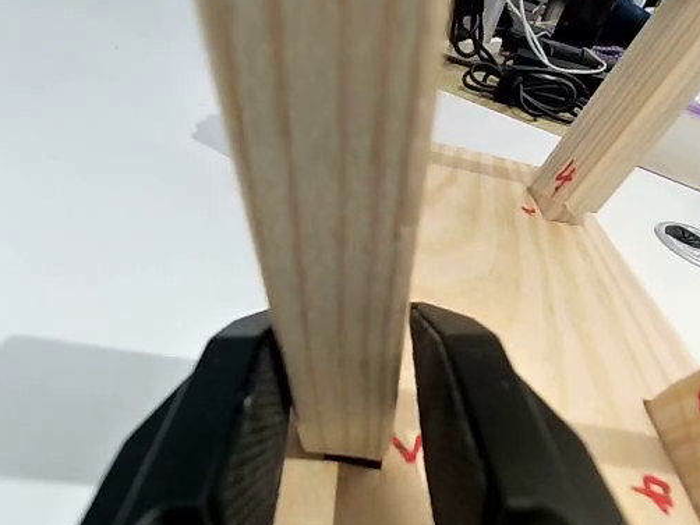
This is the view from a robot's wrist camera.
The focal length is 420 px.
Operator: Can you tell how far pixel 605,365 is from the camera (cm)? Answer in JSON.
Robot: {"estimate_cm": 13.8}
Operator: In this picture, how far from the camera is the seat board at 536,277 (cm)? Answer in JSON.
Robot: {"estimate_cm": 17.5}
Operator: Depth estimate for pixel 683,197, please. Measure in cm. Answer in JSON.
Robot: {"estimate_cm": 34.2}
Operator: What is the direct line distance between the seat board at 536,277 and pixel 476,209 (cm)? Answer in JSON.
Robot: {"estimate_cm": 5.9}
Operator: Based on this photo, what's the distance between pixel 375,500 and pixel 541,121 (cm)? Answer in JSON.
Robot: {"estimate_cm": 46.8}
